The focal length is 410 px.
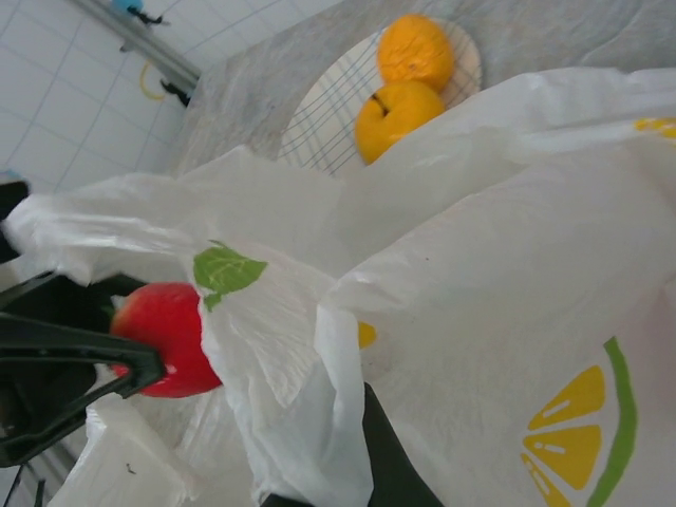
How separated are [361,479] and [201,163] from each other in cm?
67.6

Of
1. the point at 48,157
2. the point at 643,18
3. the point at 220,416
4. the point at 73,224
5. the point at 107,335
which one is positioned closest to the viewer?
the point at 73,224

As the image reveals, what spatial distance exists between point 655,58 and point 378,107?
19.2 centimetres

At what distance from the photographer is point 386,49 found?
363 millimetres

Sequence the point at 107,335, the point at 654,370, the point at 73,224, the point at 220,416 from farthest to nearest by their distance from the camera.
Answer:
the point at 220,416 > the point at 654,370 > the point at 107,335 > the point at 73,224

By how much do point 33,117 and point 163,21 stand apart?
0.282 metres

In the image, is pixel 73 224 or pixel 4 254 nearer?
pixel 73 224

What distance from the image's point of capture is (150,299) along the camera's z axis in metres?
0.196

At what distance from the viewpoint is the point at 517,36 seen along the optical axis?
36.1 centimetres

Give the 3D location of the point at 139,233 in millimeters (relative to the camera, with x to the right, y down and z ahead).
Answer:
(-82, -8, 166)

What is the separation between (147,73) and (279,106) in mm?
412

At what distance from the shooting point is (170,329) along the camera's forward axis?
0.187 m

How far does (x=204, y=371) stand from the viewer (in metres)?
0.189

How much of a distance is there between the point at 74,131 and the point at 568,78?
78.6 centimetres

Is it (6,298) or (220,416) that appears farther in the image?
(220,416)

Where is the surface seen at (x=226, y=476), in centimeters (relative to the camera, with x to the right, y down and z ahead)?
(-10.9, 21.1, 38.7)

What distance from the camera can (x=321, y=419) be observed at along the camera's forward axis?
8.3 cm

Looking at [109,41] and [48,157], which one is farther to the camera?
[109,41]

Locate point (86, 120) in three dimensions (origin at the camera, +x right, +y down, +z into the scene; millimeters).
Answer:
(-464, -242, 742)

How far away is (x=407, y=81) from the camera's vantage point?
0.324 metres

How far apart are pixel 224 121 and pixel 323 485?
0.687m

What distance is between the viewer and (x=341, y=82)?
0.496 m

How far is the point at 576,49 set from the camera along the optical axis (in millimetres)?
319
